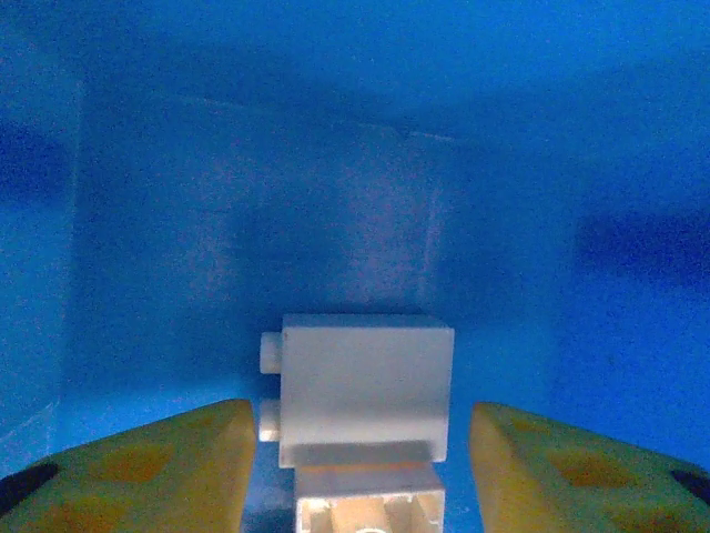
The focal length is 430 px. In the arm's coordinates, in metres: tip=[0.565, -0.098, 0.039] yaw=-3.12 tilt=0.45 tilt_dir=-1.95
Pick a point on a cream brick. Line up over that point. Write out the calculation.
Cream brick: at (366, 383)
Going straight down, the gripper lands at: (360, 423)
Gap right in the picture ≈ 0.001 m
Gap up in the picture ≈ 0.010 m
Picture right, in the arm's axes = (cos(yaw), sin(yaw)) = (cos(-3.12), sin(-3.12)) = (-1.000, -0.022)
Picture up, in the arm's axes = (-sin(yaw), cos(yaw)) = (0.022, -1.000)
Move = gap right × picture right + gap up × picture up = 0.001 × (-1.000, -0.022) + 0.010 × (0.022, -1.000) = (-0.001, -0.010) m
Target = tip + move = (0.565, -0.098) + (-0.001, -0.010) = (0.564, -0.108) m
Distance to move = √((-0.001)² + (-0.010)²) = 0.010 m
Lined up before the move (within 0.02 m)? 0.010 < 0.02, so yes
